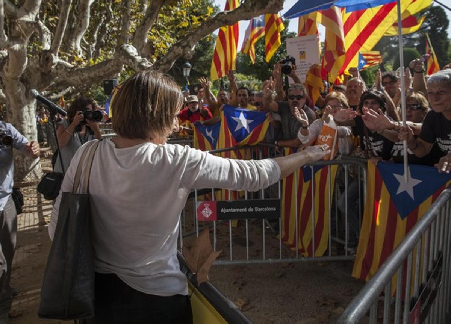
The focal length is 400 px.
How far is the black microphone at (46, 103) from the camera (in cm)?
348.4
